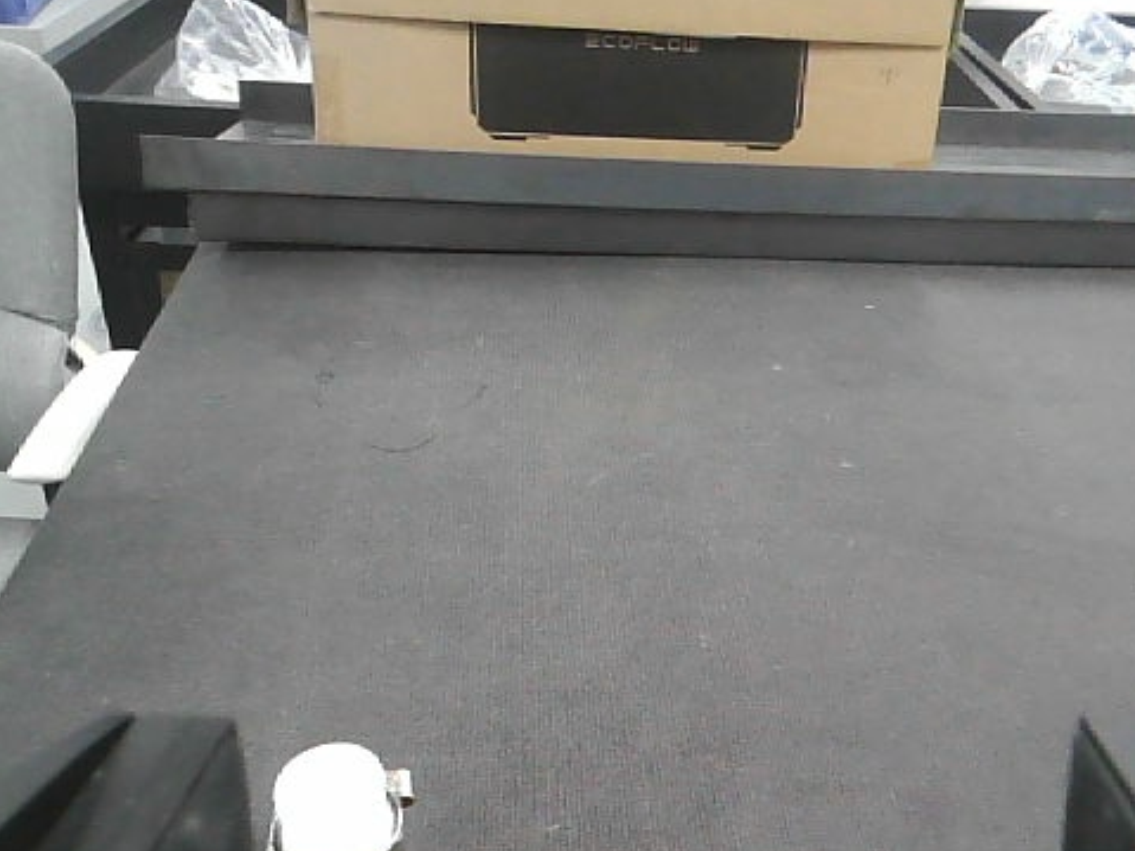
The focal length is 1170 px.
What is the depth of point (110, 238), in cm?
134.4
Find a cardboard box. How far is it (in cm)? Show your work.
Pixel: (794, 50)
Edges: (313, 49), (946, 49)
Apparent span = 946 - 313 = 633 px
Real span ≈ 45.7 cm
Depth = focal length · real span / apparent span = 1170 · 45.7 / 633 = 84.5 cm
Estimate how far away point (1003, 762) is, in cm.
50.5
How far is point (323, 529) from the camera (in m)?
0.605
